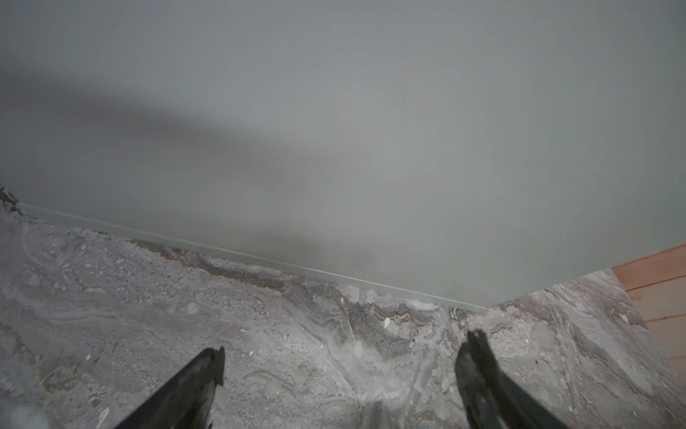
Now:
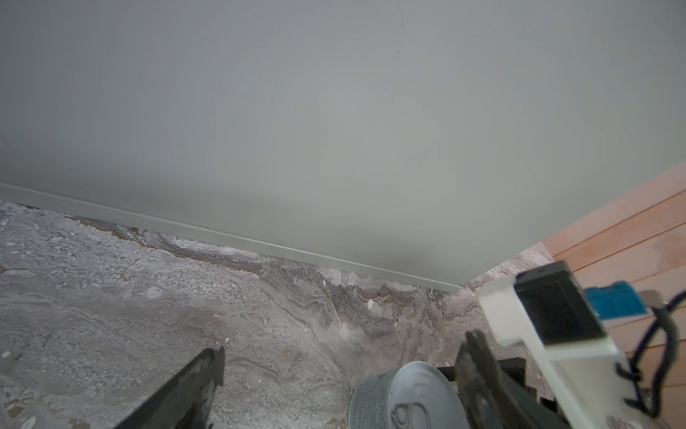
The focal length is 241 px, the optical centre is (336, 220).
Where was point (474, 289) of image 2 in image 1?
[504, 308]
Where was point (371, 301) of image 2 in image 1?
[388, 320]
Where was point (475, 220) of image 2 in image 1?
[499, 256]
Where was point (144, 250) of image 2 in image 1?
[185, 269]
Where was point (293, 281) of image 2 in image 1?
[312, 298]
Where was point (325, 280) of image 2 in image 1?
[343, 297]
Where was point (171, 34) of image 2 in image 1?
[191, 118]
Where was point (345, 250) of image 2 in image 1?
[362, 272]
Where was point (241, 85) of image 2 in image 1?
[253, 152]
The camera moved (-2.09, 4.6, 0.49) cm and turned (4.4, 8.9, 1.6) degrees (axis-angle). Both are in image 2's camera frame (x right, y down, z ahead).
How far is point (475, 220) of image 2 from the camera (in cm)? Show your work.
Same point in image 1: (499, 256)
Lens distortion: small
With the camera's turn undone = (499, 256) rotated by (-4.4, -8.9, -1.6) degrees = (452, 267)
Disparity in y = 267 - 220 = 47 px
Pixels from centre = 267 - 220 = 47 px
Depth = (focal length × move down - pixels from centre × move ahead) / disparity = (241 × 4.6 - 47 × 0.49) / 47 = (1108.6 - 23.03) / 47 = 1085.57 / 47 = 23.1 cm
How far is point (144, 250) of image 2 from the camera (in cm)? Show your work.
Same point in image 1: (185, 269)
Lens distortion: small
With the camera's turn undone = (185, 269) rotated by (-4.4, -8.9, -1.6) degrees = (125, 301)
Disparity in y = 301 - 250 = 51 px
Pixels from centre = 301 - 220 = 81 px
Depth = (focal length × move down - pixels from centre × move ahead) / disparity = (241 × 4.6 - 81 × 0.49) / 51 = (1108.6 - 39.69) / 51 = 1068.91 / 51 = 21.0 cm
